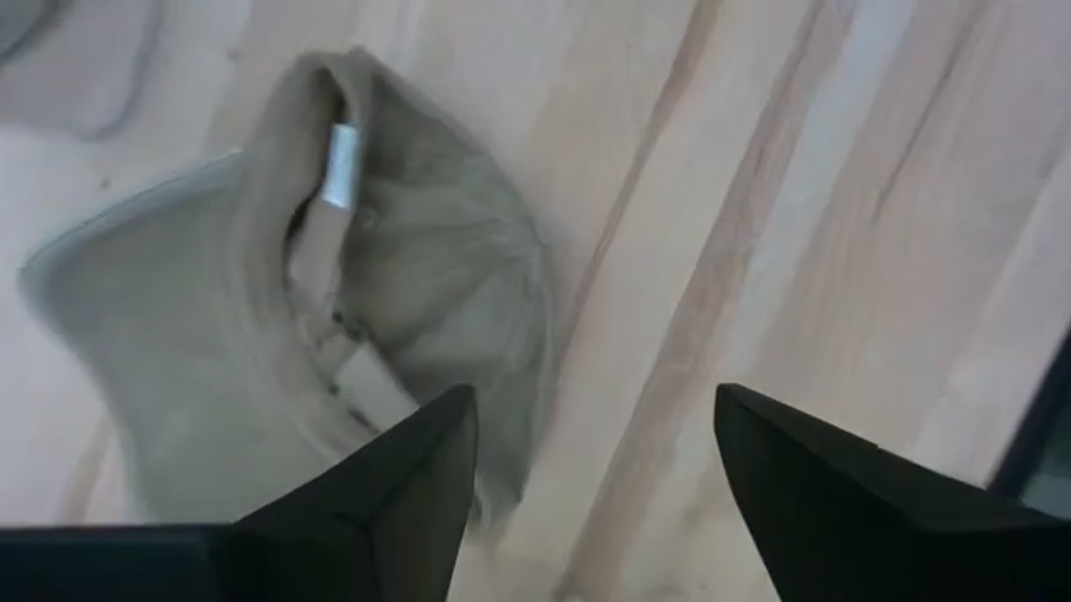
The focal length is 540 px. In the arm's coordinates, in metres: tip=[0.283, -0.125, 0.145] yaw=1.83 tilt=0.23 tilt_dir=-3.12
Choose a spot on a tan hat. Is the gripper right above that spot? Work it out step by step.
Tan hat: pixel (335, 318)
Where the gripper would land: (546, 310)
Gap right in the image: about -0.091 m
Gap up in the image: about -0.001 m
Image right, in the arm's axes = (cos(yaw), sin(yaw)) = (cos(1.83), sin(1.83)) = (-0.256, 0.967)
Image up, in the arm's axes = (-sin(yaw), cos(yaw)) = (-0.967, -0.256)
Move = gap right * image right + gap up * image up = -0.091 * (-0.256, 0.967) + (-0.001) * (-0.967, -0.256) = (0.024, -0.088) m
New position = tip + move = (0.283, -0.125) + (0.024, -0.088) = (0.307, -0.213) m
Length of the move = sqrt(0.024^2 + (-0.088)^2) = 0.091 m
Lined up (within 0.02 m)? 0.091 >= 0.02, so no
